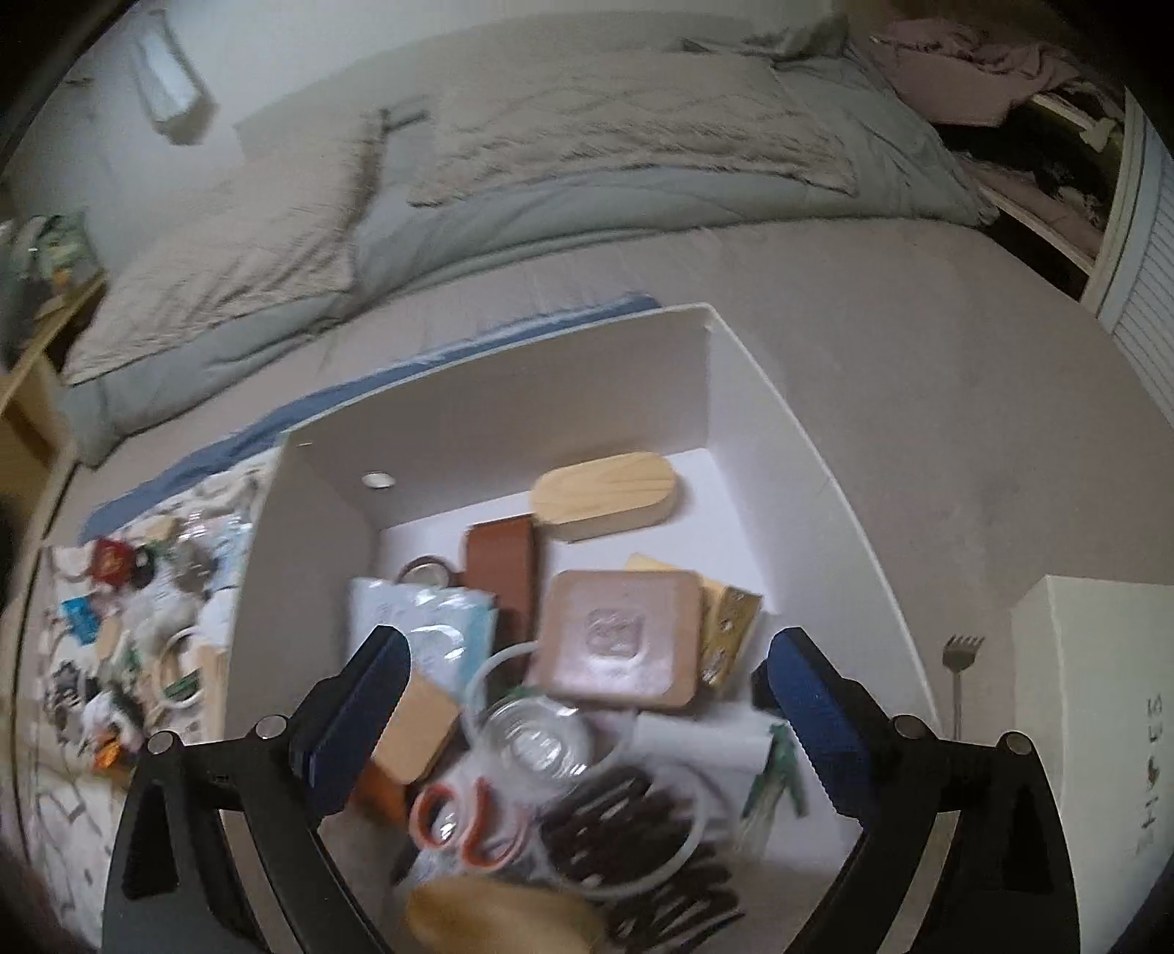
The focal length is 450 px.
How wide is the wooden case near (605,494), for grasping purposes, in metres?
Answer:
about 0.045 m
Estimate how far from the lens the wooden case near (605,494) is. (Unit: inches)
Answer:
about 10.3 in
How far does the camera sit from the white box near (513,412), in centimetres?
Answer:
about 24.7 cm
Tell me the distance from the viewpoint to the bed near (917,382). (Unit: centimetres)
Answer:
about 31.6 cm
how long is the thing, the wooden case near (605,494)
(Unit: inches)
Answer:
about 3.5 in
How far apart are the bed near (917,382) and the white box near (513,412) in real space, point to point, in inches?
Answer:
about 13.6 in
